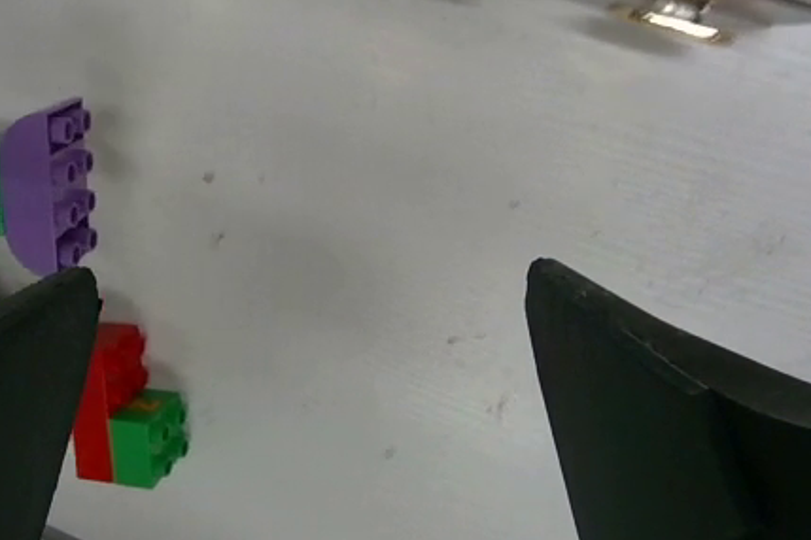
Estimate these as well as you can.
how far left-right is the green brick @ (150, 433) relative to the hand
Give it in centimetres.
For the green brick @ (150, 433): 7.5 cm left.

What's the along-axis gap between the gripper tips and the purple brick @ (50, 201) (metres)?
Estimated 0.080 m.

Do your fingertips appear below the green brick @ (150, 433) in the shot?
No.

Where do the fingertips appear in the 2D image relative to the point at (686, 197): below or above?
The fingertips appear below the point at (686, 197) in the 2D image.

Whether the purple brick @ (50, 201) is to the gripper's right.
No

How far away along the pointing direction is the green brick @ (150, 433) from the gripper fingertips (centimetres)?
4.3 cm.

